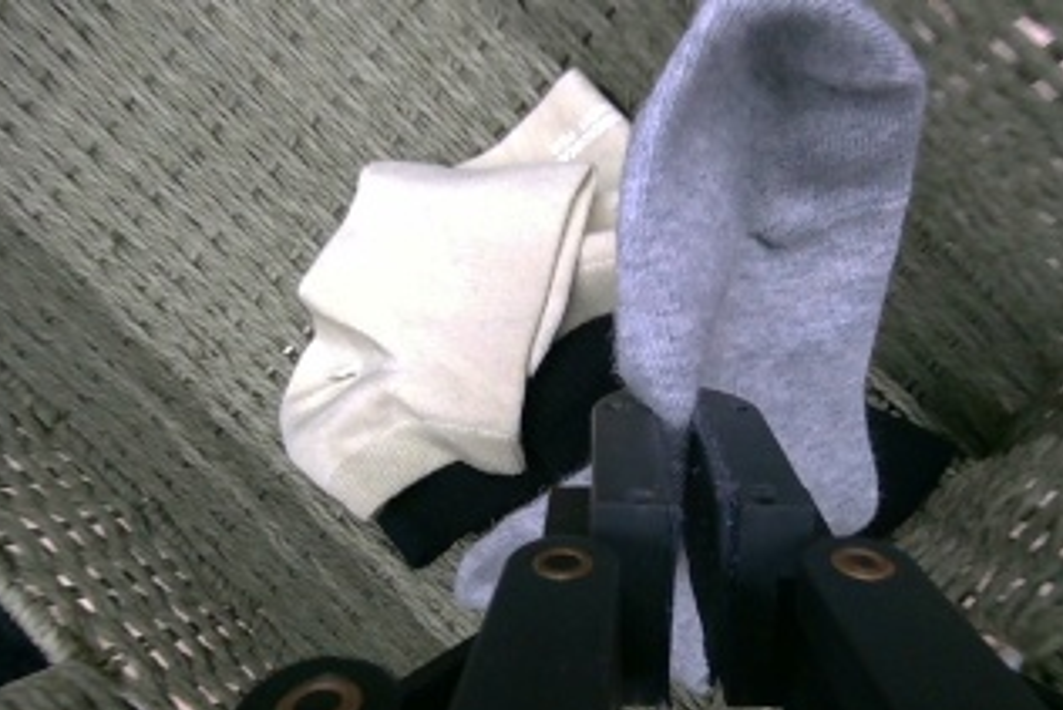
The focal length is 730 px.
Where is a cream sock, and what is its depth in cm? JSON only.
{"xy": [449, 317], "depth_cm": 20.9}
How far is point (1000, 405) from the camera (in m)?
0.233
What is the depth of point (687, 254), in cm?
9.4
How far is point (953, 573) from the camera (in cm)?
18.8
